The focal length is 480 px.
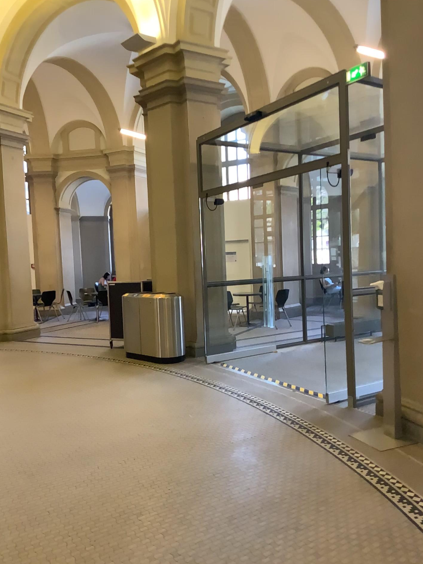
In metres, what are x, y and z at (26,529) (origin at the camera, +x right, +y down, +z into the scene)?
(-1.07, 1.42, 2.76)

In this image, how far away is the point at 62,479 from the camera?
132 inches

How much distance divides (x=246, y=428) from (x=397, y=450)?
4.06ft

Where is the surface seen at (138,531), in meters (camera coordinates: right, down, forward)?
(-0.41, 1.40, 2.68)

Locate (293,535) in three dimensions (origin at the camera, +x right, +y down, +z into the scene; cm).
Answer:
(44, 137, 259)

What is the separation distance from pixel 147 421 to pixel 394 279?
8.29 feet

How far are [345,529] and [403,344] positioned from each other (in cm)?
165

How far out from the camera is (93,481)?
10.8 ft

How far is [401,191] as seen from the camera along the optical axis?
3.94 metres

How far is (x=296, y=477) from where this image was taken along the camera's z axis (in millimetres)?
3246

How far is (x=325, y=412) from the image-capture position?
4480mm

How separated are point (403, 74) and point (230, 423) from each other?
3296 mm

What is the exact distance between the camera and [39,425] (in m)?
4.41

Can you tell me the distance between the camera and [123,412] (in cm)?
471

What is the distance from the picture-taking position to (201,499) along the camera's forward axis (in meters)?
2.99

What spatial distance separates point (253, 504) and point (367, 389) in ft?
7.36

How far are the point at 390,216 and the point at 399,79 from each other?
111 centimetres

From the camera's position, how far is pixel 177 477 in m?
3.31
